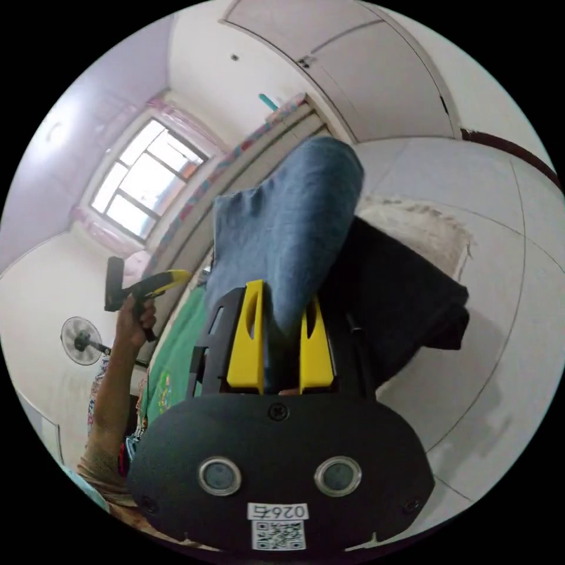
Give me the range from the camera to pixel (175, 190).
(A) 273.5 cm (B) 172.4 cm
(A) 273.5 cm
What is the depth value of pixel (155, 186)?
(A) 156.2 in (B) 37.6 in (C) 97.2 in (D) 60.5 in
(C) 97.2 in
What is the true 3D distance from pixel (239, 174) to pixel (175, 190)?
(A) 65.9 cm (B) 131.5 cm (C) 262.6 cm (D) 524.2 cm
(C) 262.6 cm
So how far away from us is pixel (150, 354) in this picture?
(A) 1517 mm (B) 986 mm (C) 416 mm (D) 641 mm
(A) 1517 mm
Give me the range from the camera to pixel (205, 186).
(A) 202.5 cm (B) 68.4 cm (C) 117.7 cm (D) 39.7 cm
(C) 117.7 cm
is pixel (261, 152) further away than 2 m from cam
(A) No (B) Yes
(A) No
